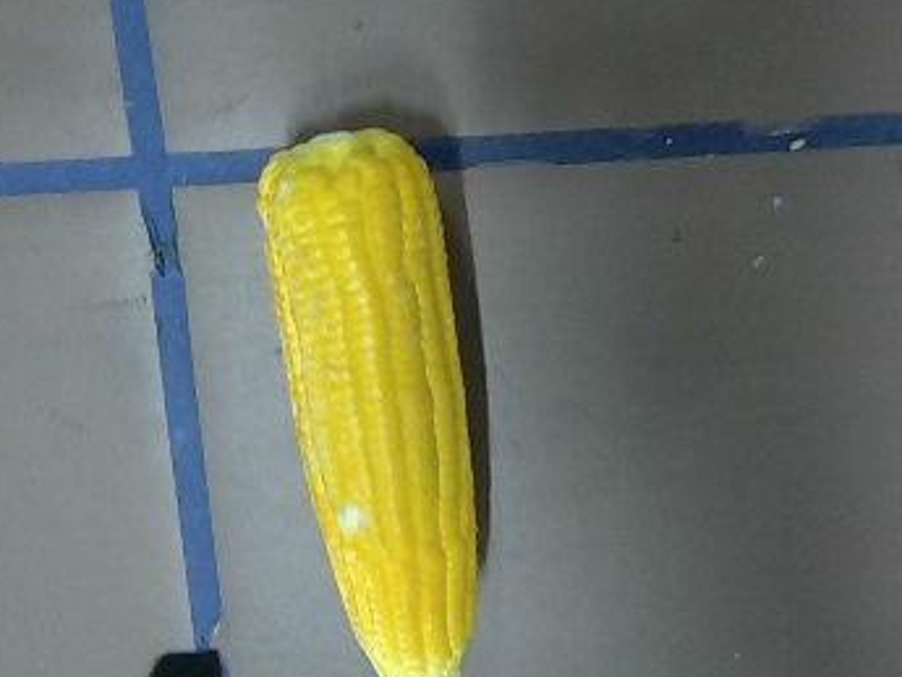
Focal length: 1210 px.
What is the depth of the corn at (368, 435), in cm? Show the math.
Physical size ~ 4.9 cm
Edges: (299, 446), (470, 421)
Apparent size = sqrt((470 - 299)**2 + (446 - 421)**2) = 173 px
Depth = focal length * physical size / apparent size = 1210 * 4.9 / 173 = 34.3 cm
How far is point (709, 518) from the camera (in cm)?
39.0
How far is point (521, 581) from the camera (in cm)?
39.6
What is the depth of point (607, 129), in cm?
36.2
